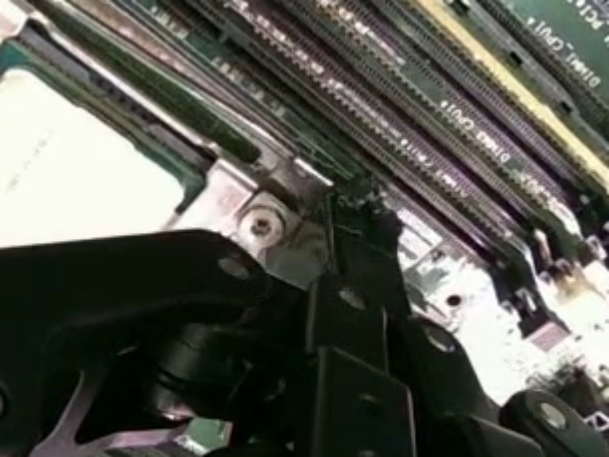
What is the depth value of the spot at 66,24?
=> The distance between the lens and the spot at 66,24 is 135 mm.
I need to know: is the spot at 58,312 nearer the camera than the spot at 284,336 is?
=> Yep.
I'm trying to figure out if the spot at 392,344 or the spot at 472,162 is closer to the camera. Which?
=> Looking at the spot at 392,344 and the spot at 472,162, what sits nearer the lens is the spot at 392,344.
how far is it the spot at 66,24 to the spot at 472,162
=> As the crow flies, the spot at 66,24 to the spot at 472,162 is 76 mm.
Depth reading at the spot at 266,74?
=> The photo places the spot at 266,74 at a depth of 141 mm.
